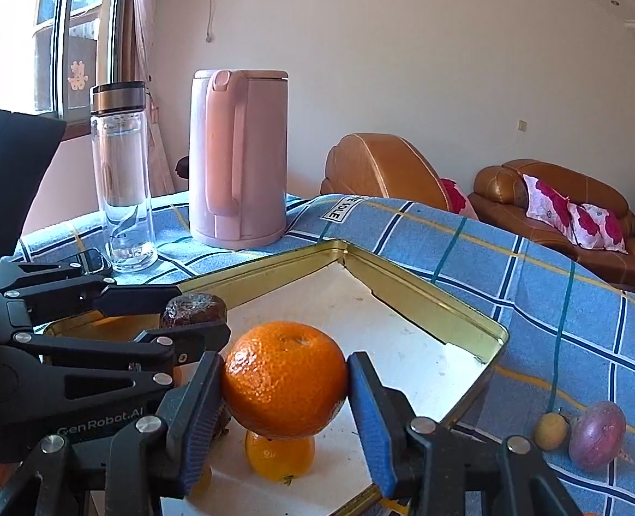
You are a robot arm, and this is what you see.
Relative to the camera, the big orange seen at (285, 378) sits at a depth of 3.8 inches.
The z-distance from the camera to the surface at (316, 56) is 81.8 inches.
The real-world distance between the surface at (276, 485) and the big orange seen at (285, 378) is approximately 3.8 inches.
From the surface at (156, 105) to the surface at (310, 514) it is 104.8 inches.
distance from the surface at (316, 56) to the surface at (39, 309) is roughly 96.3 inches
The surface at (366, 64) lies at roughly 83.1 inches from the camera.
